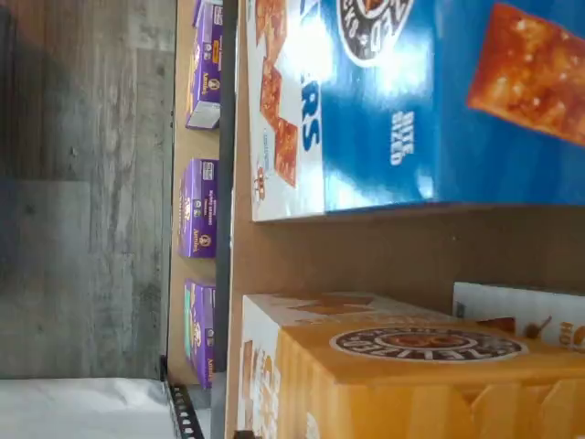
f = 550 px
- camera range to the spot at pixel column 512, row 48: 12.5 centimeters
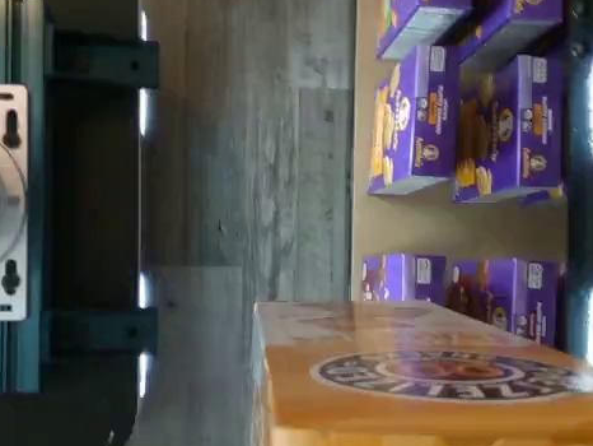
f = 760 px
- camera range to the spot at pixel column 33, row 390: 62.7 centimeters
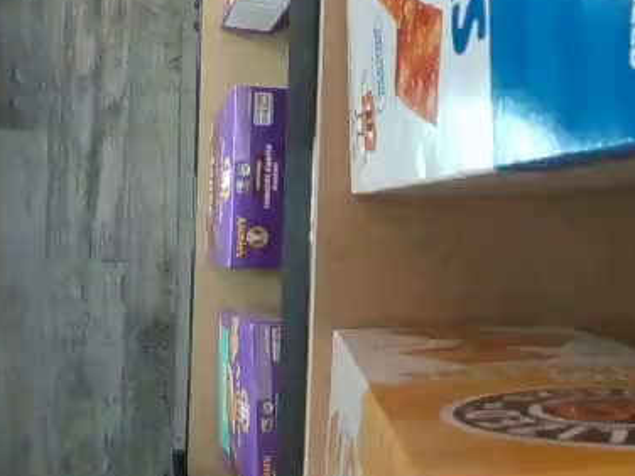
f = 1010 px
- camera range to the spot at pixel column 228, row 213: 79.0 centimeters
